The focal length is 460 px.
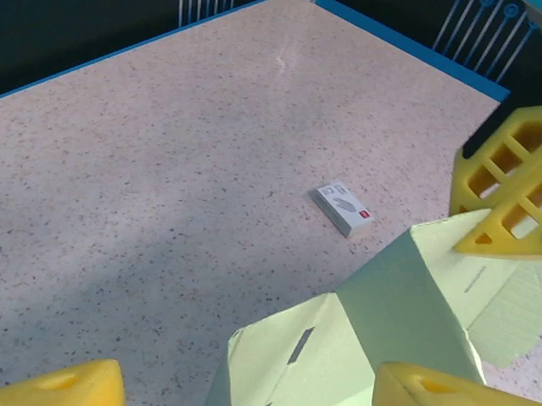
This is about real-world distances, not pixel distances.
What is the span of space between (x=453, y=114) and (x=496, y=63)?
0.159 meters

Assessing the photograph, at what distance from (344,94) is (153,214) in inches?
12.62

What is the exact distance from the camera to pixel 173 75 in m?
0.565

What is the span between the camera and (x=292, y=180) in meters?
0.478

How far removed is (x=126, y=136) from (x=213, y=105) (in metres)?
0.115

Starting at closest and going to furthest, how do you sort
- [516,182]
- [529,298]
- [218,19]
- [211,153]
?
[516,182]
[529,298]
[211,153]
[218,19]

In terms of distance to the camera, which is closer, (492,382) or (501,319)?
(501,319)

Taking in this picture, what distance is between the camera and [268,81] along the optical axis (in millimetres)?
595

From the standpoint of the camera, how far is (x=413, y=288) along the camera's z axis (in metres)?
0.135

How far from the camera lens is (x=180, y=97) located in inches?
21.12

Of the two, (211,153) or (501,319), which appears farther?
(211,153)

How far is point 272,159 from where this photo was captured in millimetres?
495

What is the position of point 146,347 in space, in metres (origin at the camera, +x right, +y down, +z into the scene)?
(-0.091, 0.105, 0.328)

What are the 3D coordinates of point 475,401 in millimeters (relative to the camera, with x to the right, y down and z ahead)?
(32, 31, 73)

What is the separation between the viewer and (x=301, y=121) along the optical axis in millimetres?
551

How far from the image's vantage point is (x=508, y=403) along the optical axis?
0.238ft

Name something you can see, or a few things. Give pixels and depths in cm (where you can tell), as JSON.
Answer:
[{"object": "paper box", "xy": [336, 394]}, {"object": "small white tag", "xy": [342, 207], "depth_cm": 44.4}]

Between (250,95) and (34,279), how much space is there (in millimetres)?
333
